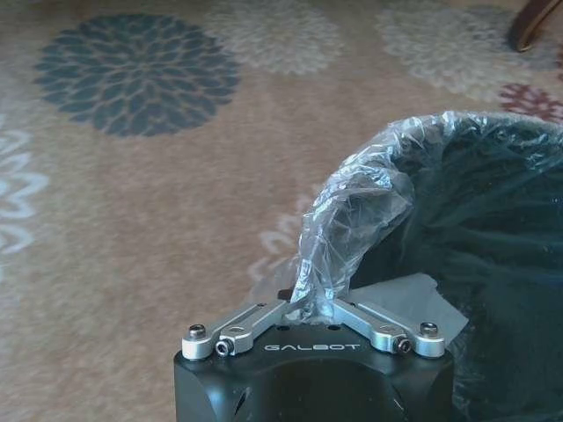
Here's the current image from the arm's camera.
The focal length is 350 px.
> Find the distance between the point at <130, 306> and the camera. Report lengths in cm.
44.8 centimeters
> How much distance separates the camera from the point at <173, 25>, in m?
0.771 meters
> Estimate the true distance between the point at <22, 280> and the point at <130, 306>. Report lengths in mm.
140 millimeters
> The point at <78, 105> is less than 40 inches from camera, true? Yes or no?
yes
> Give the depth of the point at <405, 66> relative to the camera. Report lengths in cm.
85.4 centimeters
